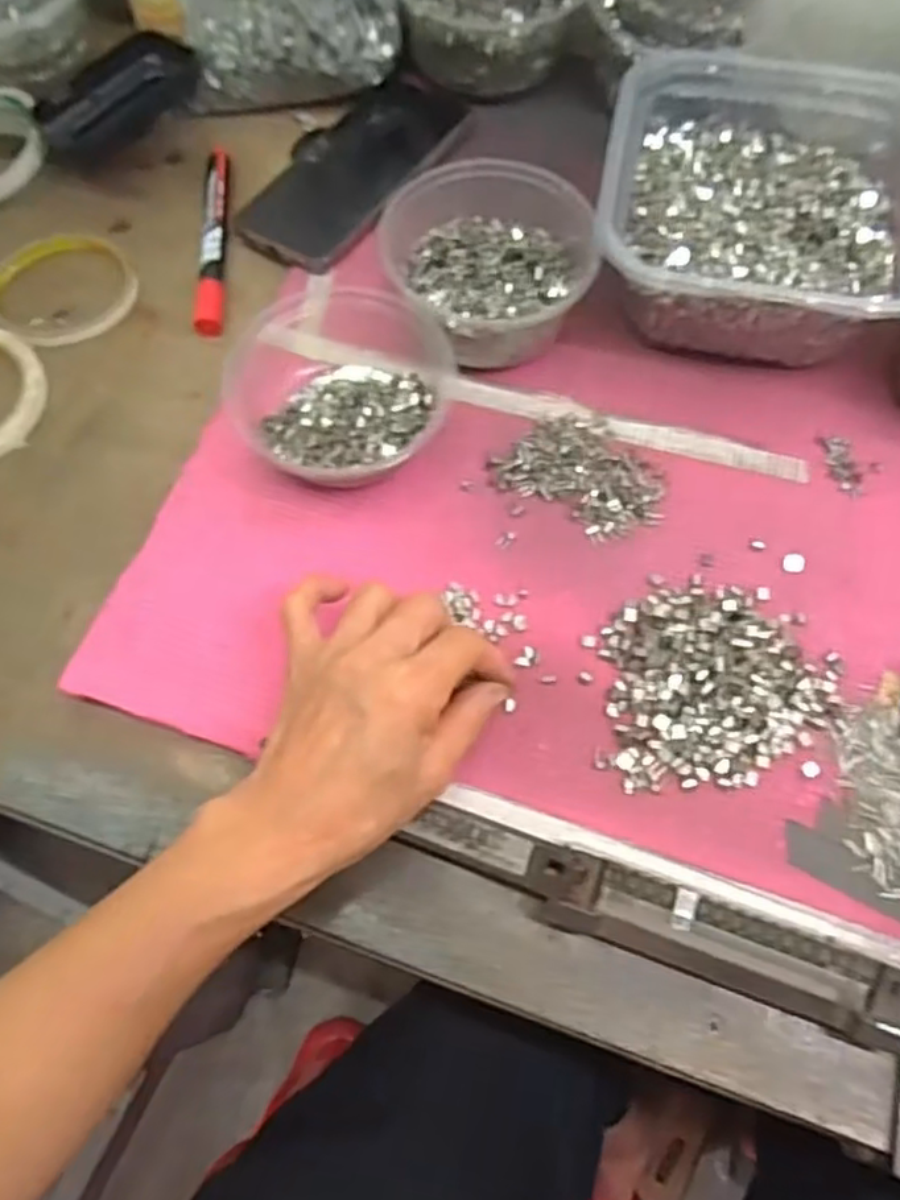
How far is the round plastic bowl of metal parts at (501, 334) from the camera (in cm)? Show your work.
Edges: (380, 258), (601, 259)
Real span across the line of sight ≈ 12.2 cm
Apparent span = sqrt((601 - 380)^2 + (259 - 258)^2) = 221 px
Focal length ≈ 850 px
Depth = focal length * real span / apparent span = 850 * 12.2 / 221 = 46.9 cm
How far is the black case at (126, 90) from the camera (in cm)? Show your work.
Edges: (46, 151), (188, 46)
Real span across the line of sight ≈ 11.7 cm
Apparent span = sqrt((188 - 46)^2 + (151 - 46)^2) = 177 px
Depth = focal length * real span / apparent span = 850 * 11.7 / 177 = 56.2 cm
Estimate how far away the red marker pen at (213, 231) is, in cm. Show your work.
Edges: (221, 149), (206, 336)
Real span across the line of sight ≈ 11.7 cm
Apparent span = sqrt((221 - 206)^2 + (336 - 149)^2) = 188 px
Depth = focal length * real span / apparent span = 850 * 11.7 / 188 = 52.9 cm
